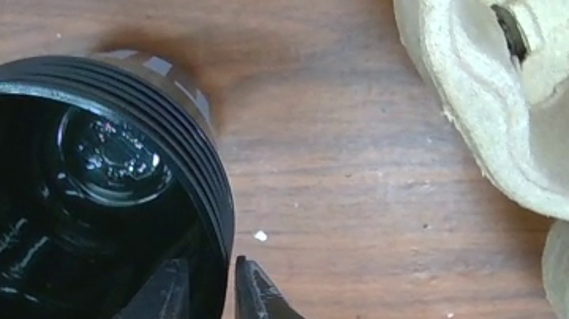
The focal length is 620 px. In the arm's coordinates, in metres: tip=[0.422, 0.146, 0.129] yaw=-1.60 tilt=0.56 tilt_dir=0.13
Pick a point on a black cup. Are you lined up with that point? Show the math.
Black cup: at (24, 198)
Spot straight below the gripper: (209, 265)
Offset right in the image ≈ -0.067 m
Offset up in the image ≈ -0.002 m
Image right, in the arm's axes = (cos(yaw), sin(yaw)) = (cos(-1.60), sin(-1.60)) = (-0.029, -1.000)
Image up, in the arm's axes = (-sin(yaw), cos(yaw)) = (1.000, -0.029)
Move = offset right × image right + offset up × image up = -0.067 × (-0.029, -1.000) + (-0.002) × (1.000, -0.029) = (0.000, 0.067) m
Goal = tip + move = (0.422, 0.146) + (0.000, 0.067) = (0.422, 0.213) m
Length of the move = √(0.000² + 0.067²) = 0.067 m
Lined up (within 0.02 m)? 0.067 ≥ 0.02, so no
